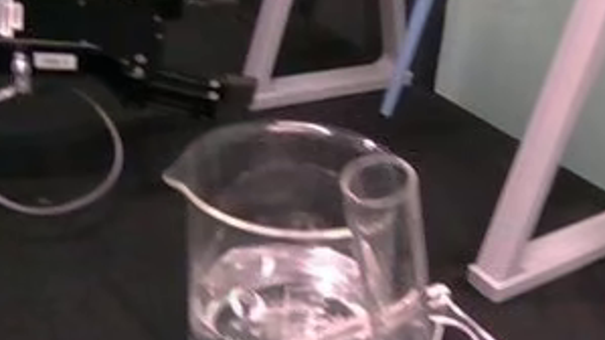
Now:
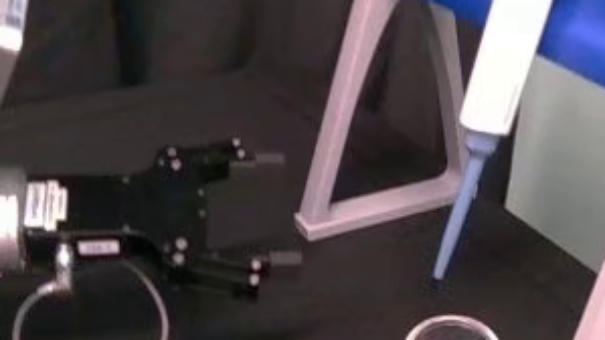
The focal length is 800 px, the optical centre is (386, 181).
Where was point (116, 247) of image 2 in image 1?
[72, 63]
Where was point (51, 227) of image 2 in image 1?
[8, 35]
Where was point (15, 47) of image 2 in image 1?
out of view
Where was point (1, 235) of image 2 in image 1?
out of view
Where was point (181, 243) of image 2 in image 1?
[140, 58]
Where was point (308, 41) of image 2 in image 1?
out of view
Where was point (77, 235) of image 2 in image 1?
[34, 44]
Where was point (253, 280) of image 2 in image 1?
[213, 96]
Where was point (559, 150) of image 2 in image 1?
[480, 72]
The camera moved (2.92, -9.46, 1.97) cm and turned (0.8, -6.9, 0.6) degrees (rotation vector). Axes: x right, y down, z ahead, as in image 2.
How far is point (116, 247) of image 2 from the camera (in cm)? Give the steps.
In image 1: (72, 63)
Lens distortion: small
With the camera's turn undone = (72, 63) rotated by (-0.8, 6.9, -0.6) degrees = (178, 81)
Shift in y = 81 - 247 = -166 px
Pixels from centre = 81 - 181 = -100 px
Depth = (focal length * move down - pixels from centre * move ahead) / shift = (800 * (-9.46) - (-100) * 1.97) / (-166) = (-7568 - (-197)) / (-166) = -7371 / (-166) = 44.4 cm
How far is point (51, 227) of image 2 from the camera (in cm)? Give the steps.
In image 1: (8, 35)
Lens distortion: small
With the camera's turn undone = (8, 35) rotated by (-0.8, 6.9, -0.6) degrees = (119, 56)
Shift in y = 56 - 227 = -171 px
Pixels from centre = 56 - 181 = -125 px
Depth = (focal length * move down - pixels from centre * move ahead) / shift = (800 * (-9.46) - (-125) * 1.97) / (-171) = (-7568 - (-246.25)) / (-171) = -7321.75 / (-171) = 42.8 cm
